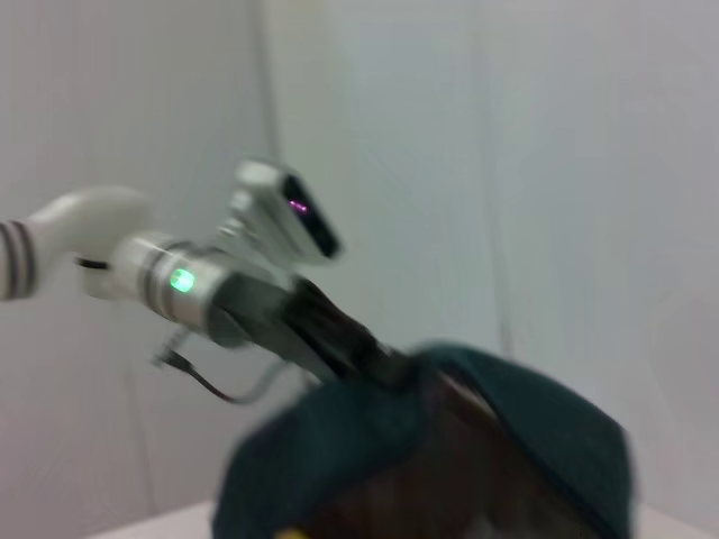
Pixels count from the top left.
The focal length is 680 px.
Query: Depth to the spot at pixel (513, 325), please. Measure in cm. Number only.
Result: 71.5
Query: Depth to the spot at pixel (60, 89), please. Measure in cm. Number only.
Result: 118.7
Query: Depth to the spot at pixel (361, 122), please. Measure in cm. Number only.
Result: 91.0
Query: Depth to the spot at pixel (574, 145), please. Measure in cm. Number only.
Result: 59.2
